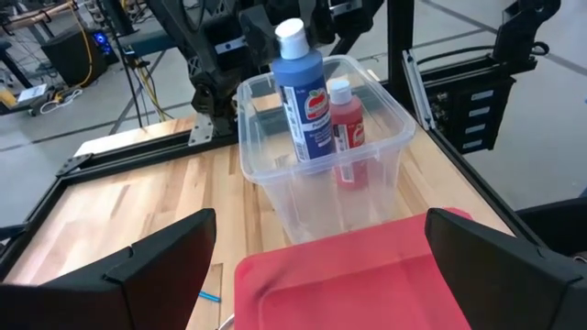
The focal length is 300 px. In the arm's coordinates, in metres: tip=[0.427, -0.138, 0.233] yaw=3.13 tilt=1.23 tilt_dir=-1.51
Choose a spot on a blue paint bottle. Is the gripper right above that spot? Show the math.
Blue paint bottle: at (303, 92)
Going straight down, the gripper lands: below the picture
Gap right in the picture ≈ -0.011 m
Gap up in the picture ≈ 0.184 m
Picture right, in the arm's axes = (cos(yaw), sin(yaw)) = (cos(3.13), sin(3.13)) = (-1.000, 0.012)
Picture up, in the arm's axes = (-sin(yaw), cos(yaw)) = (-0.012, -1.000)
Move = gap right × picture right + gap up × picture up = -0.011 × (-1.000, 0.012) + 0.184 × (-0.012, -1.000) = (0.009, -0.184) m
Goal = tip + move = (0.427, -0.138) + (0.009, -0.184) = (0.436, -0.322) m
Distance to move = √(0.009² + (-0.184)²) = 0.184 m
Lined up (within 0.02 m)? 0.184 ≥ 0.02, so no
